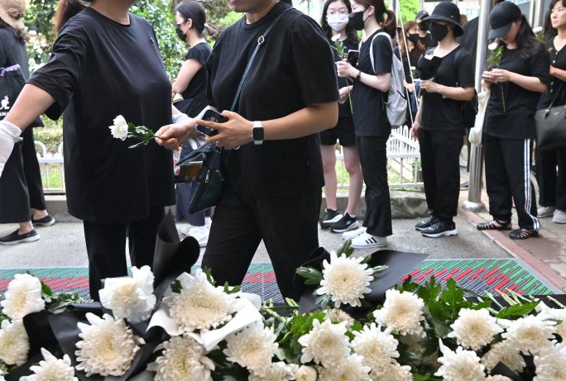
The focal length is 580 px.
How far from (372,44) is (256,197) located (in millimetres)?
2545

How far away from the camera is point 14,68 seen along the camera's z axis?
404 centimetres

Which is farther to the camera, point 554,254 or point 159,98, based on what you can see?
point 554,254

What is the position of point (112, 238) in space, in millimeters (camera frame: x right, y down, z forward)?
(-631, 177, 2103)

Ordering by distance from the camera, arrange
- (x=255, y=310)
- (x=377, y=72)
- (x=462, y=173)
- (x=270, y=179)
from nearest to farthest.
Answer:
(x=255, y=310) < (x=270, y=179) < (x=377, y=72) < (x=462, y=173)

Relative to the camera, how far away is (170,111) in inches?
85.4

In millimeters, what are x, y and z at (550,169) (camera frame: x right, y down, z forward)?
(2225, -169, 5145)

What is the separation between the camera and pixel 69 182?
1.99 m

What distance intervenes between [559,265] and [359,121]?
5.20 ft

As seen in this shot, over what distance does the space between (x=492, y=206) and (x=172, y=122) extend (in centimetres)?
326

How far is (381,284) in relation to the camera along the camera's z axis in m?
1.04

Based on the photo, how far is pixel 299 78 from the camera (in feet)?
5.68

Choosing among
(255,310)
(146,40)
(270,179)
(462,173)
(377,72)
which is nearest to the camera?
(255,310)

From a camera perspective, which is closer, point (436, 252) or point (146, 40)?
point (146, 40)

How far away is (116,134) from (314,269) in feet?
2.43

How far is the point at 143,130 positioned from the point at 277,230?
540 mm

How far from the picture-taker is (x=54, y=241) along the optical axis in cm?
447

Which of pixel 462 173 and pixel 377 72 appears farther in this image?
pixel 462 173

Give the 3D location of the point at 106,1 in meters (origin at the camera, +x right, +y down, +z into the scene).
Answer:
(-0.62, -0.66, 2.00)

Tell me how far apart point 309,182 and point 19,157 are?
10.4ft

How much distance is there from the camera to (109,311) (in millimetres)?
952

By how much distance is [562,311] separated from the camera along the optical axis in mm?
1000

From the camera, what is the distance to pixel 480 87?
513cm
